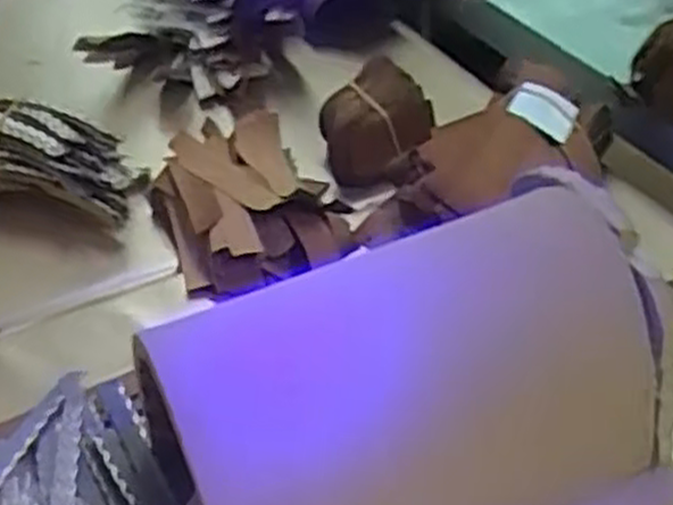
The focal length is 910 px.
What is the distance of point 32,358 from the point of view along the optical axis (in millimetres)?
478

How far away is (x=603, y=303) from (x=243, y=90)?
37.4 cm

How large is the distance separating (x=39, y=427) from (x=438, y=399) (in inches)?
7.62

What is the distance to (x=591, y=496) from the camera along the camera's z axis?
0.378 m

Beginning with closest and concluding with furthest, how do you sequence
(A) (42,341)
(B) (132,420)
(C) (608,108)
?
(B) (132,420), (A) (42,341), (C) (608,108)

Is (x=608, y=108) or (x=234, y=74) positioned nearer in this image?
(x=608, y=108)

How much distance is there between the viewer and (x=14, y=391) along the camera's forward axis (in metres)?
0.460

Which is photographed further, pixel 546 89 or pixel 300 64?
pixel 300 64

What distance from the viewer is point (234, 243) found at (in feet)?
1.623

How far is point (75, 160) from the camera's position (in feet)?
1.870

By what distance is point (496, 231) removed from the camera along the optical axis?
1.244 feet

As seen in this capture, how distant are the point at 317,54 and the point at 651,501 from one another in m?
0.446

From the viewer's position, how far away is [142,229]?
0.577 meters

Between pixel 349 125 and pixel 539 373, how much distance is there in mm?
244

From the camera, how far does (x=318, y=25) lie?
746mm

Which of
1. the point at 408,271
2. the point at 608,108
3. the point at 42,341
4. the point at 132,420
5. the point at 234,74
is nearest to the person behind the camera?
the point at 408,271

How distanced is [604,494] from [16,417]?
277mm

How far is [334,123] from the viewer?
0.589 meters

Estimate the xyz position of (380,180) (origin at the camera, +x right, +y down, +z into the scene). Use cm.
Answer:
(2.7, -4.4, 56.0)

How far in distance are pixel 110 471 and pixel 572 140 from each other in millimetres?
310

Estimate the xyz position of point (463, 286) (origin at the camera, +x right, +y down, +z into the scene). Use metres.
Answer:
(0.053, 0.014, 0.380)

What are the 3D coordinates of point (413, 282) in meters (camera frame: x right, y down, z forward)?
(0.032, 0.012, 0.373)

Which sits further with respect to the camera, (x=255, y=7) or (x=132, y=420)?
(x=255, y=7)
